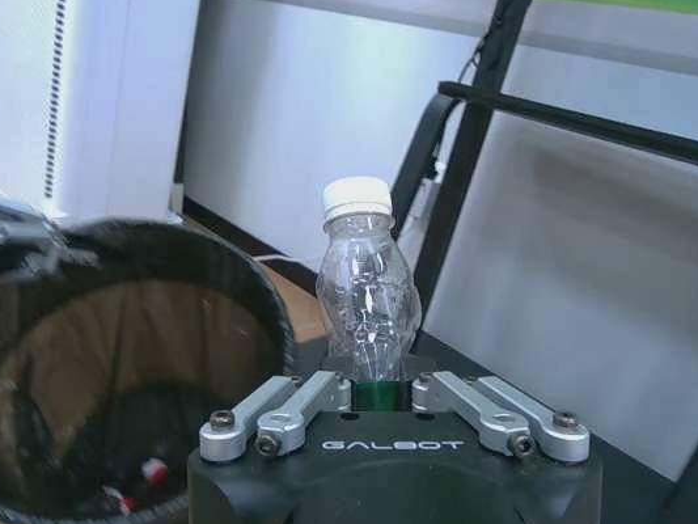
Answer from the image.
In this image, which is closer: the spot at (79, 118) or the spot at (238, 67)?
The spot at (79, 118)

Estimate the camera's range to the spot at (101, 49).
About 1022 millimeters

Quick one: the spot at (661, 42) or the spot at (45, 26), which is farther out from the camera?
The spot at (45, 26)

